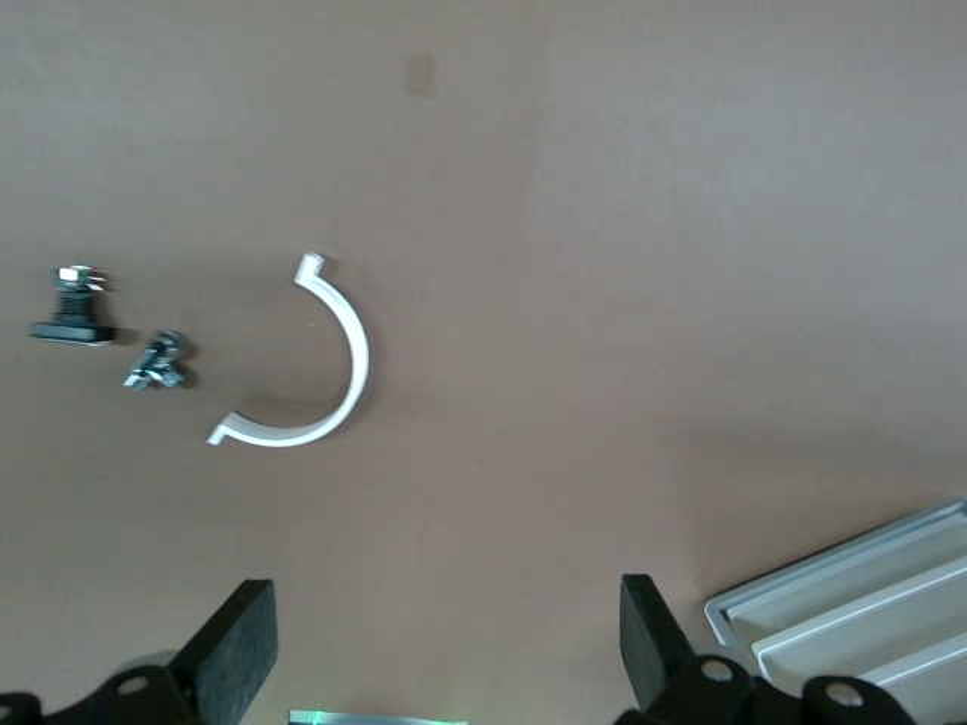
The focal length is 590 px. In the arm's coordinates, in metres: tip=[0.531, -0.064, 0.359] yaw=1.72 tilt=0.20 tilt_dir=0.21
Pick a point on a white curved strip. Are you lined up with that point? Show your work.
White curved strip: pixel (236, 426)
Spot straight below the gripper: (470, 320)
Error right in the image ≈ -0.214 m
Error up in the image ≈ -0.089 m
Image right, in the arm's axes = (cos(yaw), sin(yaw)) = (cos(1.72), sin(1.72)) = (-0.149, 0.989)
Image up, in the arm's axes = (-sin(yaw), cos(yaw)) = (-0.989, -0.149)
Move = error right × image right + error up × image up = -0.214 × (-0.149, 0.989) + (-0.089) × (-0.989, -0.149) = (0.120, -0.198) m
New position = tip + move = (0.531, -0.064) + (0.120, -0.198) = (0.651, -0.262) m
Length of the move = √(0.120² + (-0.198)²) = 0.232 m
Lined up (within 0.02 m)? 0.232 ≥ 0.02, so no
